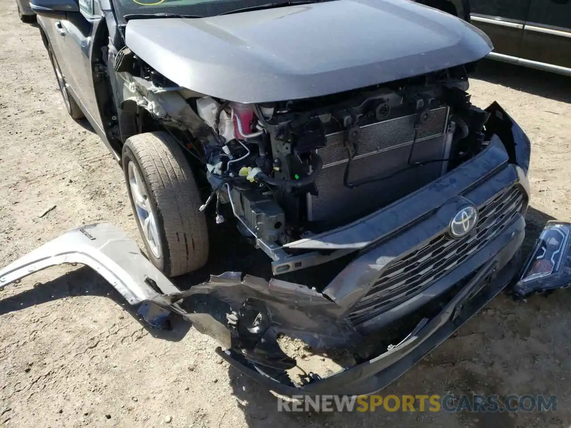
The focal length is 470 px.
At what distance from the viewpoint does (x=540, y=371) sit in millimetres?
2447

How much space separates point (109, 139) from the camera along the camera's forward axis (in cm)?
362

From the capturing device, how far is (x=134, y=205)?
322 cm

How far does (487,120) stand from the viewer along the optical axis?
116 inches

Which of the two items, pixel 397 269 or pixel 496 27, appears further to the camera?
pixel 496 27

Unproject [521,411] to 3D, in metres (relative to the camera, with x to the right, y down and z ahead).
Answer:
(1.15, 0.96, 2.27)

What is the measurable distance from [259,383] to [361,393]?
1.48 ft

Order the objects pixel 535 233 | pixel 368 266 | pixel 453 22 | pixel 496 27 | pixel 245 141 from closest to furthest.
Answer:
1. pixel 368 266
2. pixel 245 141
3. pixel 453 22
4. pixel 535 233
5. pixel 496 27

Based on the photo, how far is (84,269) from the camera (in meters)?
3.25

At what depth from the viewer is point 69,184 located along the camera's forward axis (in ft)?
13.8

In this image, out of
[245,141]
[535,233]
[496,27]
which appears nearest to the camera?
[245,141]

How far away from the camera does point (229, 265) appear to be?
10.3ft

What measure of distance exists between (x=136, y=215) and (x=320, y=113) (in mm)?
1673

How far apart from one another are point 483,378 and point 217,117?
192 centimetres

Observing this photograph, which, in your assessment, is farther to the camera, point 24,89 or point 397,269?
point 24,89

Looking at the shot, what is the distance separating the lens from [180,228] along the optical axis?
8.79ft

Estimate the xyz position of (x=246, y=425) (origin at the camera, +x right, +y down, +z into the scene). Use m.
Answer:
(-0.19, 1.02, 2.25)

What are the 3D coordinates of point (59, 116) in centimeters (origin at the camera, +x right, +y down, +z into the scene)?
(-270, -117, 557)

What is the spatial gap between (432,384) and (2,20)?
37.2ft

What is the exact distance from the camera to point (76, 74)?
13.0 feet

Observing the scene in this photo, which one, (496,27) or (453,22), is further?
(496,27)

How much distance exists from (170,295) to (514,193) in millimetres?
1872

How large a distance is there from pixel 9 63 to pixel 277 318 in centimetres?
743
